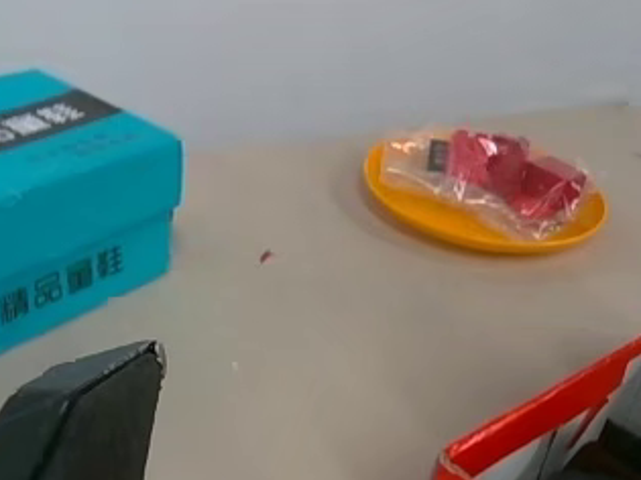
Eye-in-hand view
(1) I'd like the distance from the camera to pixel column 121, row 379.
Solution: Approx. 0.088m.
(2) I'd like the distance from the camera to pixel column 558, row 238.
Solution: Approx. 0.569m.
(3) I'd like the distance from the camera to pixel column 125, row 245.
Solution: Approx. 0.457m.
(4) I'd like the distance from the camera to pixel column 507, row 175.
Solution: Approx. 0.594m.
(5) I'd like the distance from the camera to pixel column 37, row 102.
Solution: Approx. 0.471m.
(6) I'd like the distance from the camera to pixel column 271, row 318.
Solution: Approx. 0.470m.
